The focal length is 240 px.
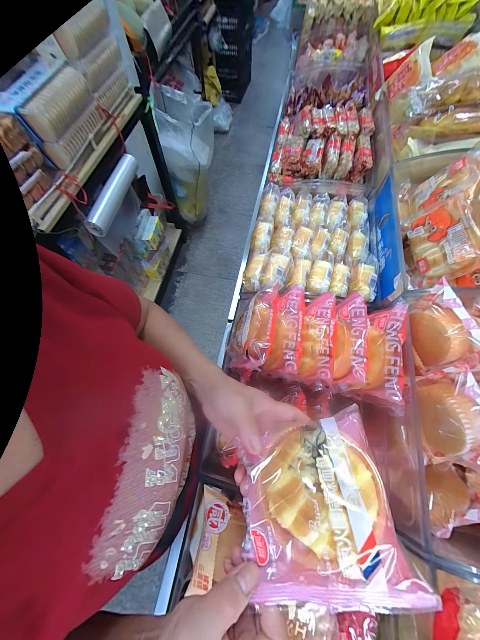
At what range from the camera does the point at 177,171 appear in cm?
134.3

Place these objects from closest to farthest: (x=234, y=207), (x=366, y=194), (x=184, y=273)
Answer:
(x=366, y=194) < (x=184, y=273) < (x=234, y=207)

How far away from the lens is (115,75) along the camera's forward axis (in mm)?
803

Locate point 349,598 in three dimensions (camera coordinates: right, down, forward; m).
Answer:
(0.078, 0.200, 0.170)

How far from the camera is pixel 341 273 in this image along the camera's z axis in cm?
45.2

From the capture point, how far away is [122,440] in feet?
0.721

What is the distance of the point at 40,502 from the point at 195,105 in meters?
1.620

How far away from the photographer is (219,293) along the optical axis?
59.70 inches

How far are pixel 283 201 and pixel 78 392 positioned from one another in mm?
532

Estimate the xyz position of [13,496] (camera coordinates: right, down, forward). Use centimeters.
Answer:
(-15.1, 11.7, 15.8)

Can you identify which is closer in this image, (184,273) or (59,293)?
(59,293)

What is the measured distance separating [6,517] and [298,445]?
22.5 cm

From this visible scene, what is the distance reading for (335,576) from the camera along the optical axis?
17.7 cm

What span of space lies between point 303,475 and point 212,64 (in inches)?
116.29

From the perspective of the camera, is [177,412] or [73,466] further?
[177,412]

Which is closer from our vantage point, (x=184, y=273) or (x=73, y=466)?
(x=73, y=466)

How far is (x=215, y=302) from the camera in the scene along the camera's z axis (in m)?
1.484

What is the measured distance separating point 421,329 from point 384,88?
644 millimetres

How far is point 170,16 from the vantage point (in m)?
1.253

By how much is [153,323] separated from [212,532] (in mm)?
301

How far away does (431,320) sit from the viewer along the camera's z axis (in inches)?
11.79

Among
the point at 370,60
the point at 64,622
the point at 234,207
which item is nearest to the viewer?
the point at 64,622

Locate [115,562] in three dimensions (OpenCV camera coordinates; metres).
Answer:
(-0.105, 0.204, 0.200)
